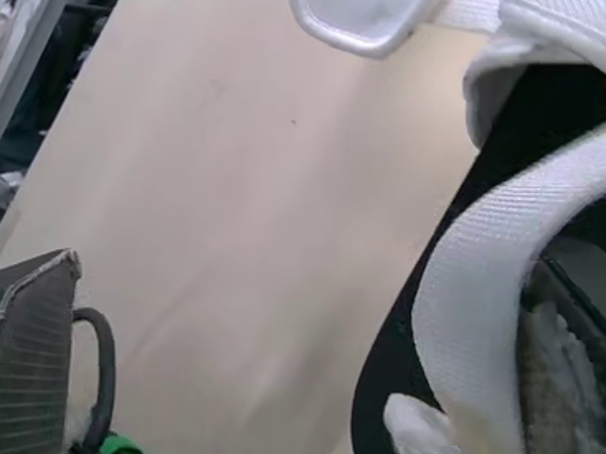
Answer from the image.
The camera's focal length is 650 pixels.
<question>Estimate the distance that separates the broad white strap at column 522, row 225 and the point at column 583, row 439.</question>
<answer>0.027 metres</answer>
<question>Estimate the distance that separates the point at column 598, row 436 and the point at column 268, row 406.
Options: 0.421 metres | 0.208 metres</question>
<answer>0.208 metres</answer>
<question>Estimate the distance that separates the point at column 530, row 436 and the point at column 568, row 273.
Options: 0.023 metres | 0.041 metres</question>
<answer>0.023 metres</answer>
